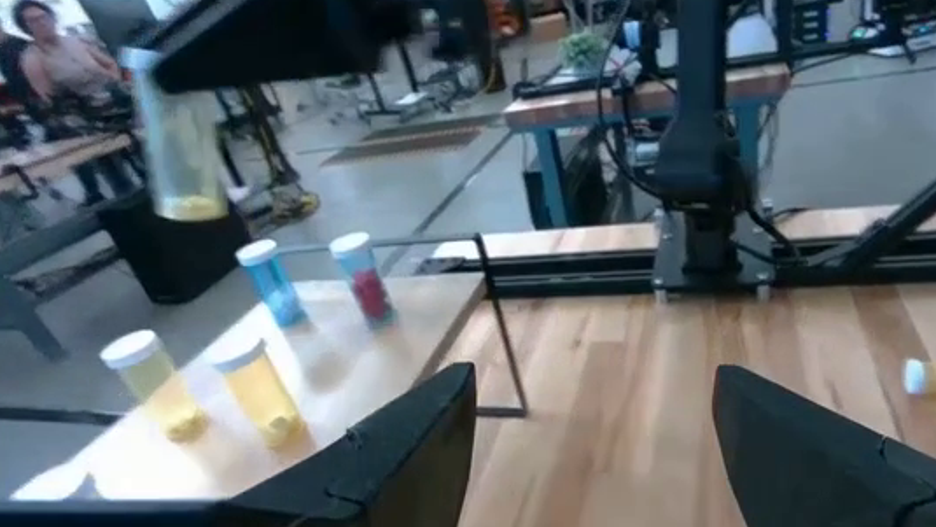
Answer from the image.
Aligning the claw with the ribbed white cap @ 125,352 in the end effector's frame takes 9.6in left and 3.1in down.
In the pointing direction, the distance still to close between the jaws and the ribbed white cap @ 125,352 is 7.0in.
